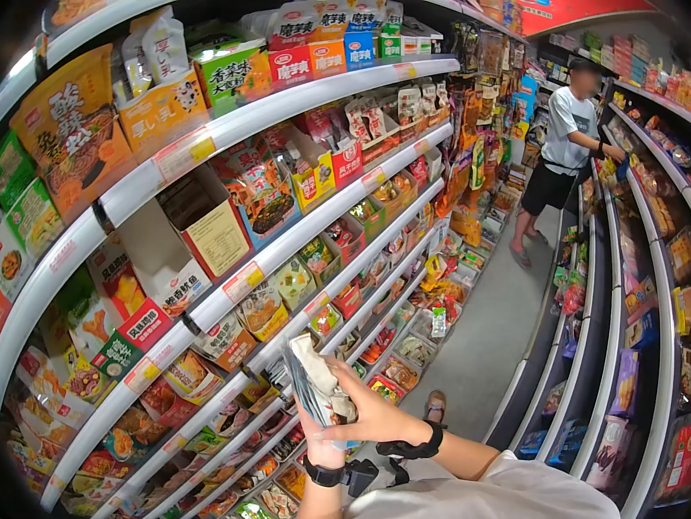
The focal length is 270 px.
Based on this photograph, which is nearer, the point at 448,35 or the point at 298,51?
the point at 298,51

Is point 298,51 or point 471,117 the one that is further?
point 471,117

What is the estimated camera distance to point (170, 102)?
20.1 cm

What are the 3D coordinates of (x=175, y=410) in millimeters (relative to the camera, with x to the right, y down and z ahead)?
(-350, 301, 389)

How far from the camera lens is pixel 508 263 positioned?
65.96 inches

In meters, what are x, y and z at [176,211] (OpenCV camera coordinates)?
(-0.306, -0.085, 0.401)

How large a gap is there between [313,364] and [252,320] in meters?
0.30

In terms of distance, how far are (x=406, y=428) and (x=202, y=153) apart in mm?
406

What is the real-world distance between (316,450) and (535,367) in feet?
4.92

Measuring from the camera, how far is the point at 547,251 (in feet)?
5.67

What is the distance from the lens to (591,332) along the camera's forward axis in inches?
26.62

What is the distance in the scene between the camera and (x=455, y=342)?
1381 mm

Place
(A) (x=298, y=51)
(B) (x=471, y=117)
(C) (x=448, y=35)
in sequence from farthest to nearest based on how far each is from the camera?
(B) (x=471, y=117), (C) (x=448, y=35), (A) (x=298, y=51)

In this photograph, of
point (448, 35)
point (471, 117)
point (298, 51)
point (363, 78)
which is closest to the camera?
point (298, 51)

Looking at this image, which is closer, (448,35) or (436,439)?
(436,439)

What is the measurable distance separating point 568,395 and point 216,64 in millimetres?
1195

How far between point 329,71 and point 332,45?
4.6 centimetres

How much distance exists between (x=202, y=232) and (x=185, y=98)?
179mm

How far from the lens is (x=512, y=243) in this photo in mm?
1753

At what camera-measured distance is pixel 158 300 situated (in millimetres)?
303

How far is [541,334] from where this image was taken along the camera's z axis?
1.25 meters

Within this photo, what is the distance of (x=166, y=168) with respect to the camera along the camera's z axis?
0.23m

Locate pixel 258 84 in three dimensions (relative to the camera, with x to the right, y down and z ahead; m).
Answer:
(-0.116, -0.222, 0.273)
